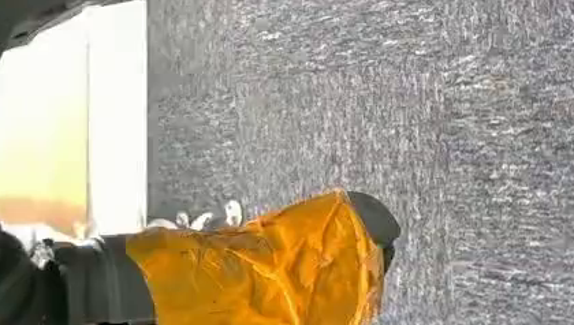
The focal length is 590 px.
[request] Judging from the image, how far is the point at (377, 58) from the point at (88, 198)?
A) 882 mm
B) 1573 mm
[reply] A
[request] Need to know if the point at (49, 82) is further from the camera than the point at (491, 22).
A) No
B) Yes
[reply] B
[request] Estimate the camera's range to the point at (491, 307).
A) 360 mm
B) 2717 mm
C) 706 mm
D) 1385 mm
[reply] C
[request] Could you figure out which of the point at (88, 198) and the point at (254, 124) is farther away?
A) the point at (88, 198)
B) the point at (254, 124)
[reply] A
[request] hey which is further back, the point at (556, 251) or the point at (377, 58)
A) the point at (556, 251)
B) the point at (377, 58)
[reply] B
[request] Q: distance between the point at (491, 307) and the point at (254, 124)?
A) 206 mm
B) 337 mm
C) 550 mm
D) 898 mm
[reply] C
